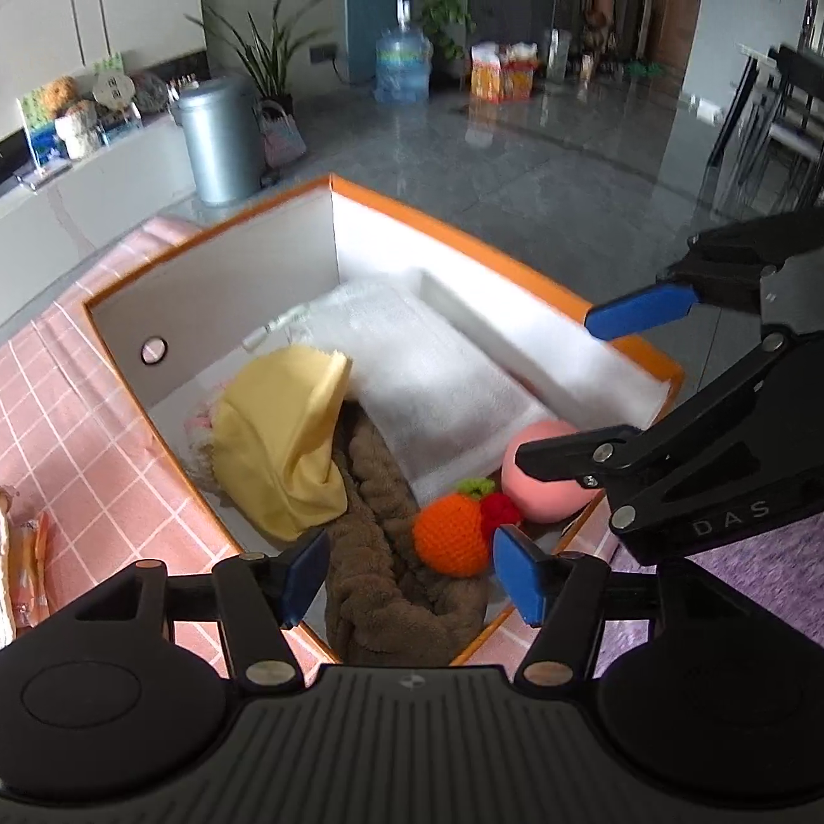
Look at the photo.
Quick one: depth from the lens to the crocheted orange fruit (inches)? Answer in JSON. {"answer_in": 8.8}
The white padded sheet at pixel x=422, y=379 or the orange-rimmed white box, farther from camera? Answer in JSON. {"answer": "orange-rimmed white box"}
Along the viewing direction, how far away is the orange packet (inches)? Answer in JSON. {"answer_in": 8.6}
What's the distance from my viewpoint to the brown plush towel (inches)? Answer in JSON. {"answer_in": 8.6}
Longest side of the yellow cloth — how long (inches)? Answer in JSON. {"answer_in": 4.2}
